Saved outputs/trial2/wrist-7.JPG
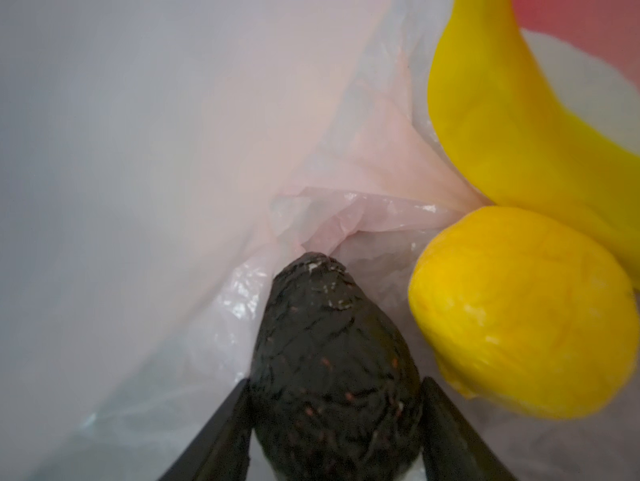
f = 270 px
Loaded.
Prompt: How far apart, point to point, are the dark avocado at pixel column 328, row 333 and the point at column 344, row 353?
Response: 0.6 centimeters

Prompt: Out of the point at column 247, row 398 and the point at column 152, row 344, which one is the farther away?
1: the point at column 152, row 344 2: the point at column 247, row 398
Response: 1: the point at column 152, row 344

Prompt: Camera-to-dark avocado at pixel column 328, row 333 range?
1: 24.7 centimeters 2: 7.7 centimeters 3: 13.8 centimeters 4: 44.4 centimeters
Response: 2: 7.7 centimeters

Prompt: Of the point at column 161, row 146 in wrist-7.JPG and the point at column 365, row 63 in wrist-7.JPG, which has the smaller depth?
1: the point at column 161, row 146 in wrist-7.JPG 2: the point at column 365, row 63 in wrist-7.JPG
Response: 2: the point at column 365, row 63 in wrist-7.JPG

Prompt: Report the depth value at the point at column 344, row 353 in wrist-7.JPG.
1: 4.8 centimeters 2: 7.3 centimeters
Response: 2: 7.3 centimeters

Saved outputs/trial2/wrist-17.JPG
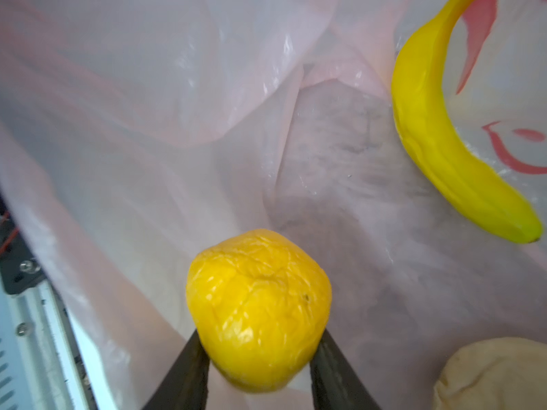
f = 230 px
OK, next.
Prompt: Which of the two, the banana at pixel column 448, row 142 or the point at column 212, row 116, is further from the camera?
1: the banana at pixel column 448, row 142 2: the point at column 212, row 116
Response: 2: the point at column 212, row 116

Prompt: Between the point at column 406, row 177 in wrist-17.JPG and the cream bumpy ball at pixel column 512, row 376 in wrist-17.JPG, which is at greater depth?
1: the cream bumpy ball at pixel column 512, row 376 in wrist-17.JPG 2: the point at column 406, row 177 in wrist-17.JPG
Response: 2: the point at column 406, row 177 in wrist-17.JPG

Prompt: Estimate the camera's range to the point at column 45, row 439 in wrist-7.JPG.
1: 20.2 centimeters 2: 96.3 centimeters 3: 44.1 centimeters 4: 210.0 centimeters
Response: 1: 20.2 centimeters

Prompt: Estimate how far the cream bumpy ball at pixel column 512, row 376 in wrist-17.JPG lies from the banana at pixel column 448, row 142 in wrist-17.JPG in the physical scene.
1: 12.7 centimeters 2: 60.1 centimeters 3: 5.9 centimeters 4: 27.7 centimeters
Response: 1: 12.7 centimeters

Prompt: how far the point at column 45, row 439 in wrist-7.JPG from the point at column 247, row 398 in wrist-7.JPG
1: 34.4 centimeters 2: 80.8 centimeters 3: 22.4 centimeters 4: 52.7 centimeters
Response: 3: 22.4 centimeters

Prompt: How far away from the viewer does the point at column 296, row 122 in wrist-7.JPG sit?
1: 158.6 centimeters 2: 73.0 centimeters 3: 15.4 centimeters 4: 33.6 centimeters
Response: 3: 15.4 centimeters

